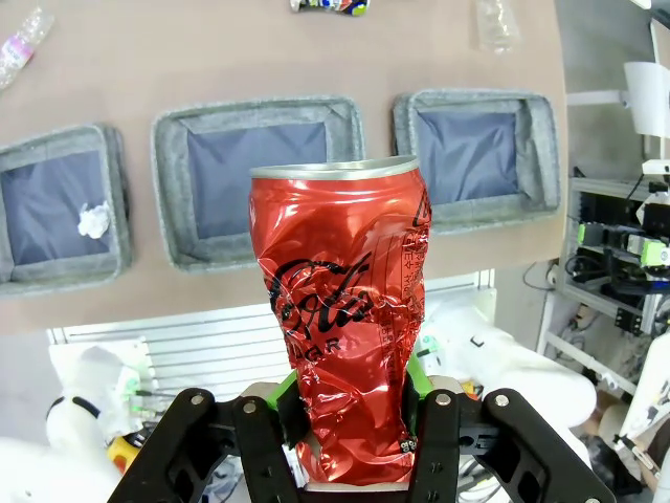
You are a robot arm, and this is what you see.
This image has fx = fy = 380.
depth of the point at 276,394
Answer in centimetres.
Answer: Roughly 11 centimetres from the viewpoint.
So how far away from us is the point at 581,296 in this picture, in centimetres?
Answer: Roughly 159 centimetres from the viewpoint.
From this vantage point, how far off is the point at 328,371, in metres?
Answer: Around 0.11 metres.
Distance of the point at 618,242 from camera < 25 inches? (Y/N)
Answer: Y
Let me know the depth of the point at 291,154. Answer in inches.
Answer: Depth: 22 inches.
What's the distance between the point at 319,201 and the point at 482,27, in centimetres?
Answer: About 69 centimetres.
